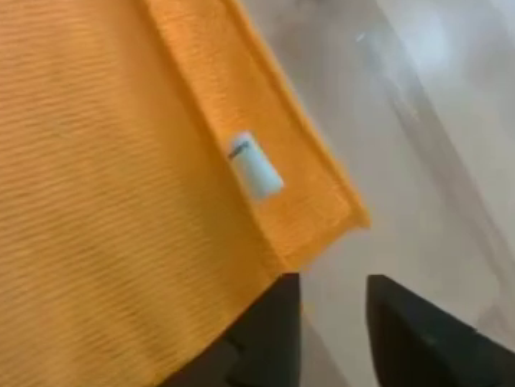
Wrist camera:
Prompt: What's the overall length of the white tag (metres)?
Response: 0.020

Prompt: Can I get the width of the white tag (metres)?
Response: 0.010

